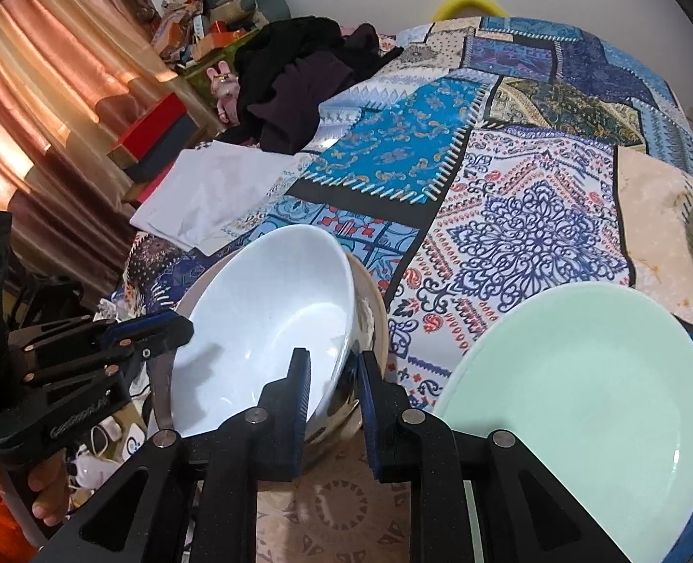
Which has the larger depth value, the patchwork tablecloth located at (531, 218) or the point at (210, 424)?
the patchwork tablecloth located at (531, 218)
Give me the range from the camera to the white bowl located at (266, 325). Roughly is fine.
approx. 7 in
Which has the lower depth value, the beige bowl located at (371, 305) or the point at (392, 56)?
the beige bowl located at (371, 305)
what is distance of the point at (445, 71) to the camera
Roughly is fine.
approx. 15 in
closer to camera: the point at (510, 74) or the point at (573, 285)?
the point at (573, 285)
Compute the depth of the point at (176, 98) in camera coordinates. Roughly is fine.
approx. 28 in
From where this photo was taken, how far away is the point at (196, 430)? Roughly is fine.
approx. 6 in
